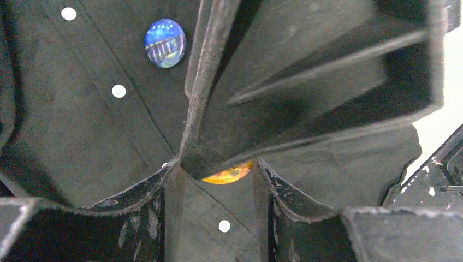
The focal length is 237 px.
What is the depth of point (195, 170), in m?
0.090
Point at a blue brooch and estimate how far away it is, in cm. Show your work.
Location: (165, 43)
Endpoints: (165, 19), (165, 68)
Size in pixels = 68 - 19 = 49 px
Real size ~ 4.4 cm
Depth = focal length * real size / size in pixels = 237 * 4.4 / 49 = 21.3 cm
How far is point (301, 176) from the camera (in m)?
0.257
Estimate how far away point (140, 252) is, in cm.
6.1
